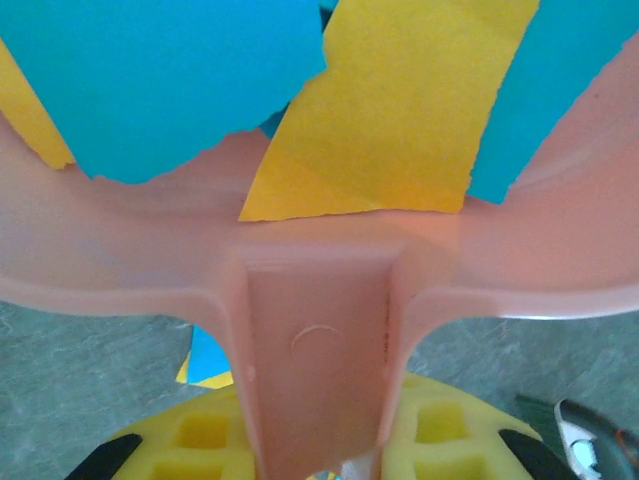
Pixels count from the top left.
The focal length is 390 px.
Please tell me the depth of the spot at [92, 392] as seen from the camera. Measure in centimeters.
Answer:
Depth: 32.8 cm.
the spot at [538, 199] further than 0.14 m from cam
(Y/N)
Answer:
N
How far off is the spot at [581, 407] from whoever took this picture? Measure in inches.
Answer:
I'd estimate 17.4 in.
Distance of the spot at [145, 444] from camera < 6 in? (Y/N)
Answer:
Y
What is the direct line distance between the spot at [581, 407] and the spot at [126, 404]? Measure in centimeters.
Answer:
Straight line: 48.0 cm.
